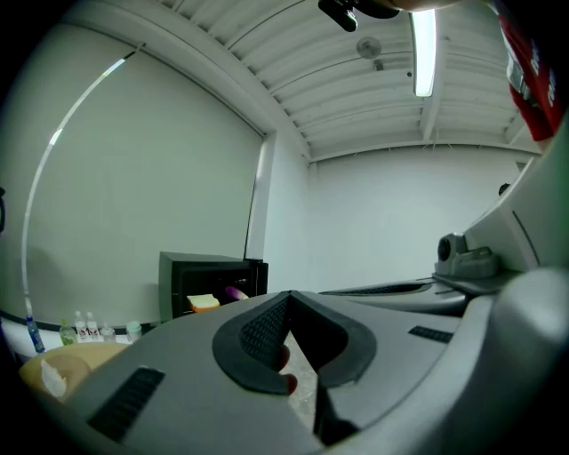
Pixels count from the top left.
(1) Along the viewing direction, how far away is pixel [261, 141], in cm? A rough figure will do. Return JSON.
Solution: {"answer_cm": 164}
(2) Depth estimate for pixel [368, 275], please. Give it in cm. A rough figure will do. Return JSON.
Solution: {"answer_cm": 157}
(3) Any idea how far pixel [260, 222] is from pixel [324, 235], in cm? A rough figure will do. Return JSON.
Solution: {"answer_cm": 108}
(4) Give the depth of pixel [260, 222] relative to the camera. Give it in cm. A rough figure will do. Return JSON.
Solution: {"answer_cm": 137}
